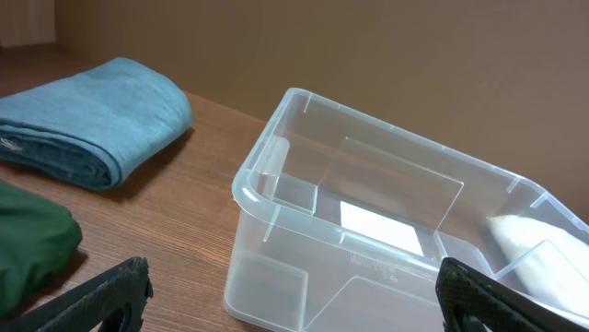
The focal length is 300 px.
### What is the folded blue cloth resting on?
A brown wooden surface

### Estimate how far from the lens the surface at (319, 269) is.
208 mm.

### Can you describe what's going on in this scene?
A clear plastic container sits on a brown wooden surface, with something white at its far right end. To the left are a folded blue cloth and a dark green fabric item. Two dark gripper fingers poke in along the bottom edge of the view.

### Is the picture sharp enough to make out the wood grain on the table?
Yes, fairly sharp

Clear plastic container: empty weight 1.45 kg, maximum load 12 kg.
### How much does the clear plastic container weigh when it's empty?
The clear plastic container weighs 1.45 kg when empty.

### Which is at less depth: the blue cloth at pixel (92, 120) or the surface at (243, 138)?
The blue cloth at pixel (92, 120).

